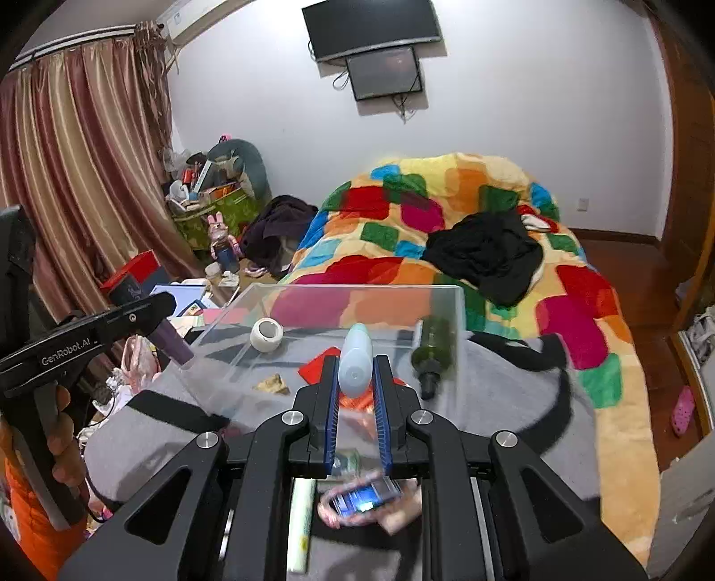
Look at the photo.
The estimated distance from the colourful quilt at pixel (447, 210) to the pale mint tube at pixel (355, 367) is 31 inches.
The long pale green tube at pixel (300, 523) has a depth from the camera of 6 inches.
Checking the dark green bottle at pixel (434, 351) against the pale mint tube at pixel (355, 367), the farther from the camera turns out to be the dark green bottle.
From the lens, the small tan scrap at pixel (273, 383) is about 11 inches away.
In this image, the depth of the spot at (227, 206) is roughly 62 inches.
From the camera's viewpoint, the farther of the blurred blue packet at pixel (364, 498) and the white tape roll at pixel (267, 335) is the white tape roll.
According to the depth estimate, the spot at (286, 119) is 59 inches from the camera.
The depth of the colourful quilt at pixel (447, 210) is 31 inches.
